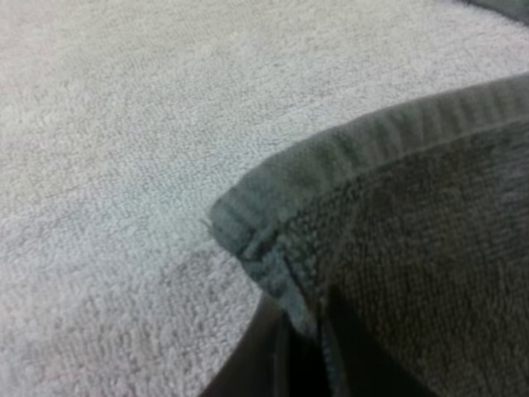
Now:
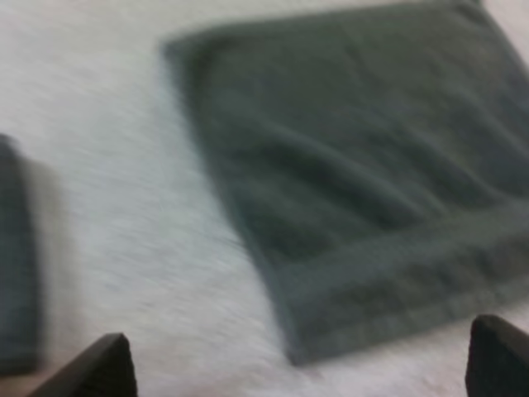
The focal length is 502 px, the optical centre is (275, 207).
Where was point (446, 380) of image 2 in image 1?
out of view
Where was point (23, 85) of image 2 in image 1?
out of view
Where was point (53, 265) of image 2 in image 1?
out of view
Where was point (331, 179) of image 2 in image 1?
out of view
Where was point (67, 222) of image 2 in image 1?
out of view
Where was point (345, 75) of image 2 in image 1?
out of view
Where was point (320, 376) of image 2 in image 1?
out of view
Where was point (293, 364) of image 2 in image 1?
out of view
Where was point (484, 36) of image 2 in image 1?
out of view
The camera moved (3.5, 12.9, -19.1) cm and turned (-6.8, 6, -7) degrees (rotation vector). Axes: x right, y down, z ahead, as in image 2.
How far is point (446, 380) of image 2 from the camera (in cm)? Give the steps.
In image 1: out of view, so can't triangulate
Estimated depth ≈ 29.8 cm
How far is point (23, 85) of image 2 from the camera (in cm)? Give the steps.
In image 1: out of view, so can't triangulate
Estimated depth ≈ 33.4 cm
